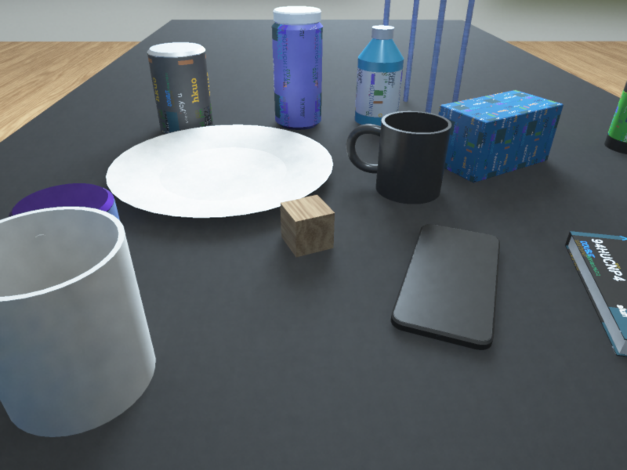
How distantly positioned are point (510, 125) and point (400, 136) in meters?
0.15

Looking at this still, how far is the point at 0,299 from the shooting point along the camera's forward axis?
210 millimetres

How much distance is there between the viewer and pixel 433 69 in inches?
25.81

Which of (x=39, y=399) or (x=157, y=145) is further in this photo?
(x=157, y=145)

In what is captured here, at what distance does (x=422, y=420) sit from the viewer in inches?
10.70

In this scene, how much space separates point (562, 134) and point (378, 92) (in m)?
0.27

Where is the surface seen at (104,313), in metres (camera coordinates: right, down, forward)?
(-0.107, 0.040, 0.241)

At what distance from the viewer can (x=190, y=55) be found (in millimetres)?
598

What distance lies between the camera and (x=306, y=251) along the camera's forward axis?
0.41 metres

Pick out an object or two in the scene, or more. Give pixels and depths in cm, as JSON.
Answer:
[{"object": "jar", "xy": [297, 66], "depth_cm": 62.3}, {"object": "bottle", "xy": [378, 77], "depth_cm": 65.0}, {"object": "cube", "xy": [307, 225], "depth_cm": 39.6}, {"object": "box", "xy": [499, 133], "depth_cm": 51.5}]

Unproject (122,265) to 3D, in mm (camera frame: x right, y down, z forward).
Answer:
(-101, 16, 249)

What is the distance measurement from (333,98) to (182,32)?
75.1 centimetres

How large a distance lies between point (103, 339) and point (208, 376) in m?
0.08

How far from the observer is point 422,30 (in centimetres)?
138.8

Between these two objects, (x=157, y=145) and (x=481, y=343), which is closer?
(x=481, y=343)

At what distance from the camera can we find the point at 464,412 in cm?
27.6

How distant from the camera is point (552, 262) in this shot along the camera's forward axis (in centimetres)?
40.4

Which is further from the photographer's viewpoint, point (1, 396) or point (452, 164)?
point (452, 164)
